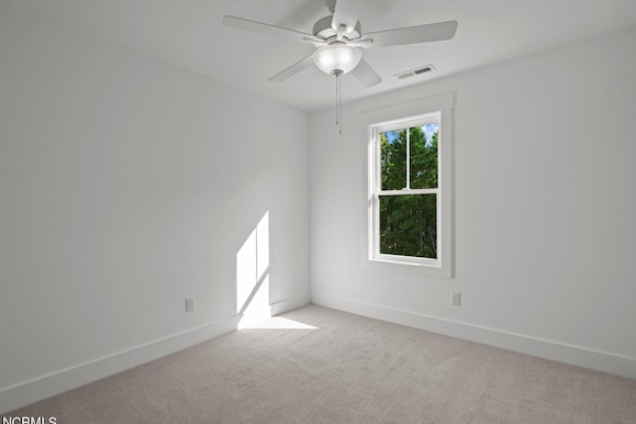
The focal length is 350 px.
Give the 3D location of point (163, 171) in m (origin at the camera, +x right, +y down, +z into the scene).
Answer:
(-1.30, -0.34, 2.93)

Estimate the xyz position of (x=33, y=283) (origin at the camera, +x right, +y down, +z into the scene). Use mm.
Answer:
(-1816, 458, 2220)

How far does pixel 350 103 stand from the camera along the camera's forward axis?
4.05m

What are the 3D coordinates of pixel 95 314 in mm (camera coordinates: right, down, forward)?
(-1602, 737, 2511)

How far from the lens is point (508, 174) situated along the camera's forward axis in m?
3.03

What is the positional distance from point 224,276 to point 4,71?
221 cm

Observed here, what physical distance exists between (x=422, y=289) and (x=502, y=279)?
74 centimetres

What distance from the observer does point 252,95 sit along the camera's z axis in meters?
3.70

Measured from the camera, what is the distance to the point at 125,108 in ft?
8.83

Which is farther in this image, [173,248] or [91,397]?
[173,248]

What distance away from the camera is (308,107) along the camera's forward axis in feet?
13.8

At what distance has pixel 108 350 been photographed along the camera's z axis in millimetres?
2583

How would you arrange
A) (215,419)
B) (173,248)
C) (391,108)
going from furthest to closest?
(391,108)
(173,248)
(215,419)

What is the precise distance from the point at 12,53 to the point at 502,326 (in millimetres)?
4091

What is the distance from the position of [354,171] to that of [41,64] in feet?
9.48

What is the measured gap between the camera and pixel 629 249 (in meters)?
2.53

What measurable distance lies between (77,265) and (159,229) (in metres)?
0.64

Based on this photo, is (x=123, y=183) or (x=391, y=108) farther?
(x=391, y=108)

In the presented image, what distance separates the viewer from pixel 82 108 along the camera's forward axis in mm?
2449

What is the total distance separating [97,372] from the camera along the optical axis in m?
2.50

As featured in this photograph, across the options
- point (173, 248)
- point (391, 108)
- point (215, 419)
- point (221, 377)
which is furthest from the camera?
point (391, 108)

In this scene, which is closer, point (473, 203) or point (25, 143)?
point (25, 143)

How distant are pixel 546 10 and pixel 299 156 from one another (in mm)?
2725
